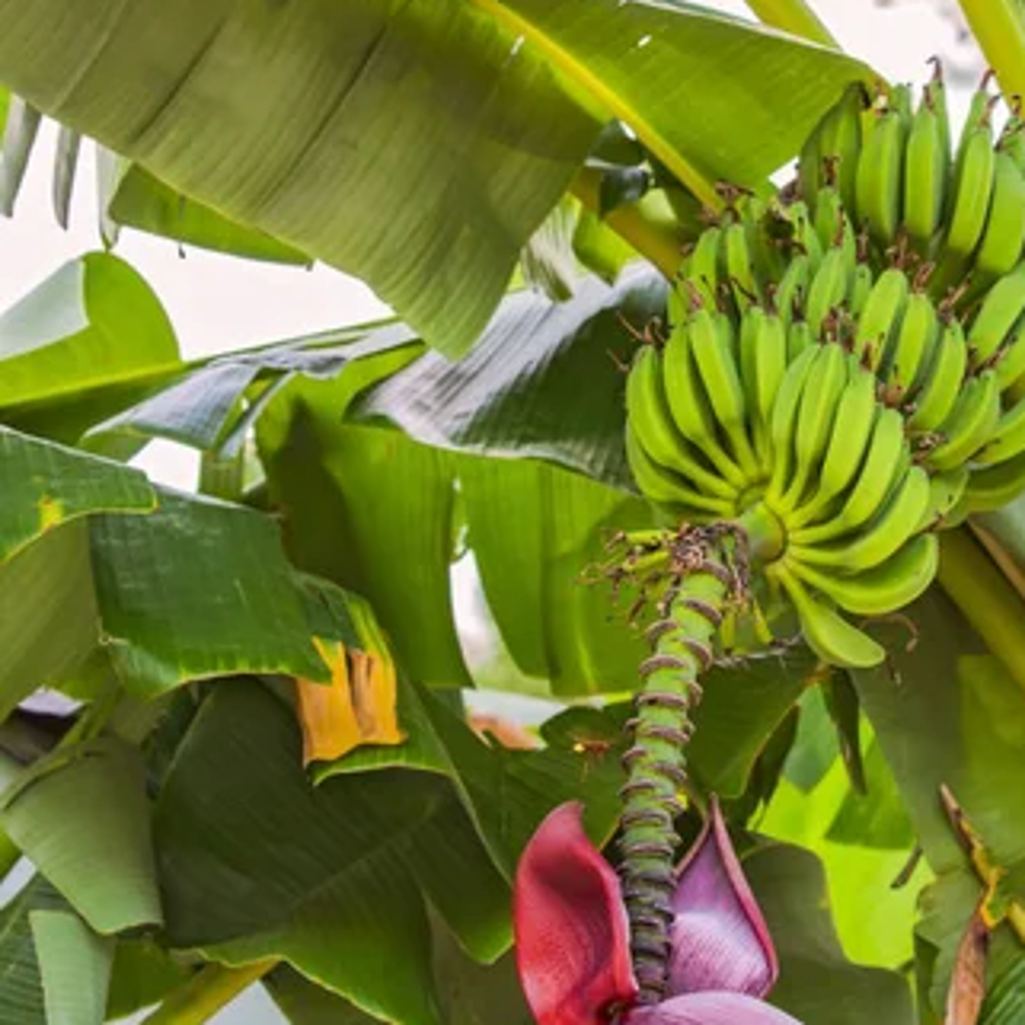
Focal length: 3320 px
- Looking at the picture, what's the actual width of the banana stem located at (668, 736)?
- ~0.04 m
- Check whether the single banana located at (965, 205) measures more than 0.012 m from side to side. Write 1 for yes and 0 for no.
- 1
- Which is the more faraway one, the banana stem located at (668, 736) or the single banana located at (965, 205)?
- the single banana
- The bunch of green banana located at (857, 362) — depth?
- ~2.26 m
